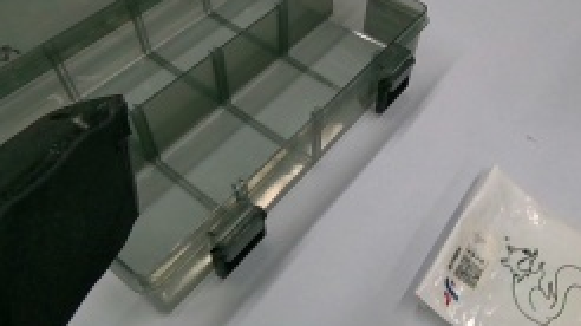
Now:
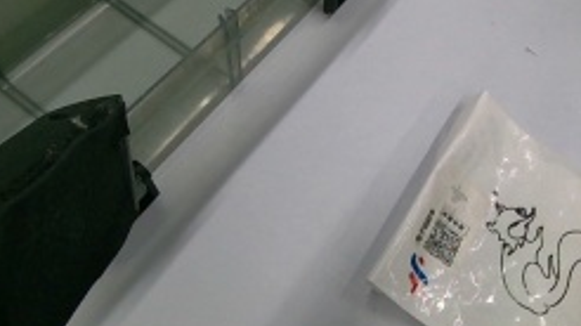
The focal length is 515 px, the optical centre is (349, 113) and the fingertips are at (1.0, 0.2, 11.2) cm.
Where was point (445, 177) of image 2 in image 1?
[467, 225]
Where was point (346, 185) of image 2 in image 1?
[396, 232]
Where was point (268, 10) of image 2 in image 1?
[338, 110]
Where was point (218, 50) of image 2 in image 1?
[309, 135]
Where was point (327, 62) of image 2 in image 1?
[379, 147]
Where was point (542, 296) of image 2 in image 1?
[544, 311]
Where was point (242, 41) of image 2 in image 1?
[322, 131]
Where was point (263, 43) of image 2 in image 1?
[334, 133]
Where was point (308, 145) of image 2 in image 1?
[367, 204]
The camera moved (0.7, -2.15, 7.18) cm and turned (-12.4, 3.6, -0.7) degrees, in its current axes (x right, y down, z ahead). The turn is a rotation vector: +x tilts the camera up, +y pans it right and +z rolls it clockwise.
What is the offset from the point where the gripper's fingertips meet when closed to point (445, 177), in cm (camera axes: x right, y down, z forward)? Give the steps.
Match in image 1: (467, 225)
Lens distortion: small
With the camera's turn undone = (467, 225) rotated by (12.4, -3.6, 0.7) degrees = (430, 112)
Disparity in y = 112 − 177 = -65 px
Pixels from centre = 112 − 113 = -1 px
Depth = (focal length × move down − pixels from centre × move ahead) / disparity = (515 × (-2.15) − (-1) × 7.18) / (-65) = (-1107.25 − (-7.18)) / (-65) = -1100.07 / (-65) = 16.9 cm
Right of the camera = (x − centre x) × depth / focal length = (445 − 349) × 16.9 / 515 = 3.2 cm
Down from the camera = (y − centre y) × depth / focal length = (177 − 113) × 16.9 / 515 = 2.1 cm
Offset = (right, down, depth) − fingertips = (3.2, 2.1, 16.9) − (1.0, 0.2, 11.2) = (2.2, 1.9, 5.7) cm
Between the fingers? no
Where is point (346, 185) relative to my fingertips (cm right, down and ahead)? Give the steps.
Match in image 1: (396, 232)
Lens distortion: small
With the camera's turn undone = (396, 232) rotated by (12.4, -3.6, 0.7) degrees = (362, 119)
Disparity in y = 119 − 185 = -66 px
Pixels from centre = 119 − 113 = 6 px
Depth = (focal length × move down − pixels from centre × move ahead) / disparity = (515 × (-2.15) − 6 × 7.18) / (-66) = (-1107.25 − 43.08) / (-66) = -1150.33 / (-66) = 17.4 cm
Right of the camera = (x − centre x) × depth / focal length = (346 − 349) × 17.4 / 515 = -0.1 cm
Down from the camera = (y − centre y) × depth / focal length = (185 − 113) × 17.4 / 515 = 2.4 cm
Offset = (right, down, depth) − fingertips = (-0.1, 2.4, 17.4) − (1.0, 0.2, 11.2) = (-1.1, 2.2, 6.2) cm
Between the fingers? no
